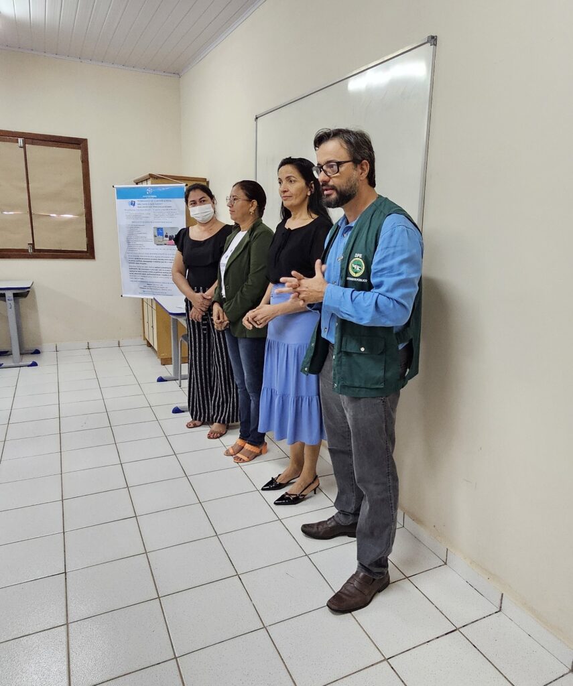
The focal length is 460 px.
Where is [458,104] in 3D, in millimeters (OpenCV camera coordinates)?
(639, -887, 1730)

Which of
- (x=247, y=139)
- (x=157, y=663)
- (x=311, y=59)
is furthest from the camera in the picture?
(x=247, y=139)

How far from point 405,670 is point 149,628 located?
0.84 metres

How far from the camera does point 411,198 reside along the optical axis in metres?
2.00

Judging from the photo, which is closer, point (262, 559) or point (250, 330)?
point (262, 559)

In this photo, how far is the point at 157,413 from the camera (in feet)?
11.4

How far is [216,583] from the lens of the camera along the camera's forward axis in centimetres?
179

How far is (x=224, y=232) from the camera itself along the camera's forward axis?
9.41ft

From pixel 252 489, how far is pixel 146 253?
242 centimetres

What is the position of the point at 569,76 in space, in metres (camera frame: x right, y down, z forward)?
(0.82, -0.77, 1.35)

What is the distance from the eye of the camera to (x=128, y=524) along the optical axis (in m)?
2.14

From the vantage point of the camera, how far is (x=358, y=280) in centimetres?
153

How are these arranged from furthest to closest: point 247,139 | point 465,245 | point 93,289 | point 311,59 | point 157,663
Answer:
point 93,289 → point 247,139 → point 311,59 → point 465,245 → point 157,663

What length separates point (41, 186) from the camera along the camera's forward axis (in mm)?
4734

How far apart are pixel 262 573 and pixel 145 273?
2.89m

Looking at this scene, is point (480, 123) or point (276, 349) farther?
point (276, 349)

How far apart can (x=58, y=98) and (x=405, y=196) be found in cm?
423

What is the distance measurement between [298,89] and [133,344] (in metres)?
3.57

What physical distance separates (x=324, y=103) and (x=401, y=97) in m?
0.66

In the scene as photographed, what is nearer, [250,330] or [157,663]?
[157,663]

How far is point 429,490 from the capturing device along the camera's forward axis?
2014 millimetres

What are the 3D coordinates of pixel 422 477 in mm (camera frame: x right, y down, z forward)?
(600, 593, 2051)

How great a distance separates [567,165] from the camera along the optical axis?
1.37 meters
